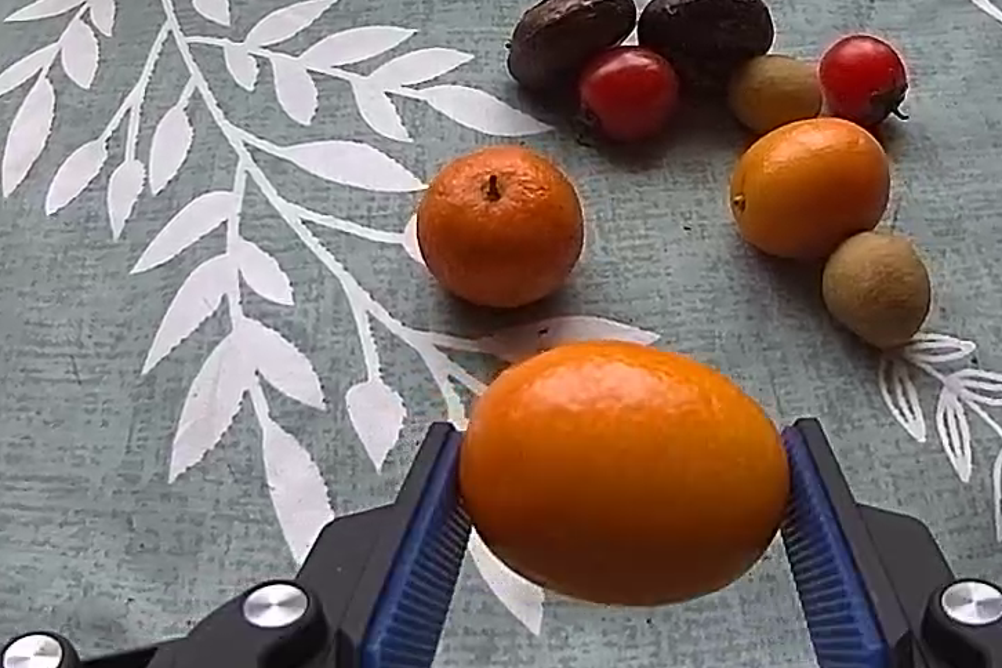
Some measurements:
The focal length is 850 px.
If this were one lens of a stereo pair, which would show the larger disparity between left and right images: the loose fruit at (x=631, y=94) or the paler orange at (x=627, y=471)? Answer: The paler orange
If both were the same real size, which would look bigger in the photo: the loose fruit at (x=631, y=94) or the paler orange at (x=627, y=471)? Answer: The paler orange
